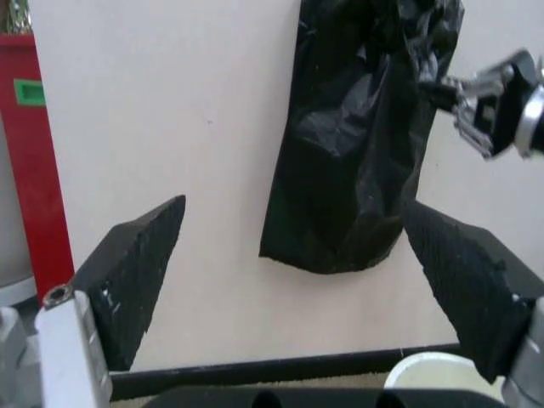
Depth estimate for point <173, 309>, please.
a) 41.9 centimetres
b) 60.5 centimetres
b
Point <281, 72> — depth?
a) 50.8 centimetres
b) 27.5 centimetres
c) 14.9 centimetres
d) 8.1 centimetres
a
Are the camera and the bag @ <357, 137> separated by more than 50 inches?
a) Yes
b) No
b
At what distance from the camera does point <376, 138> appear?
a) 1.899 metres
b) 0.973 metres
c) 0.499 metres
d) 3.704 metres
c
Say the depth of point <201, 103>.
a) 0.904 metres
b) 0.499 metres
b
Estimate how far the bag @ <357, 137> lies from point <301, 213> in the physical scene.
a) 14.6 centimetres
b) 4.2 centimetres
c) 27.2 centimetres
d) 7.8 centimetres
a
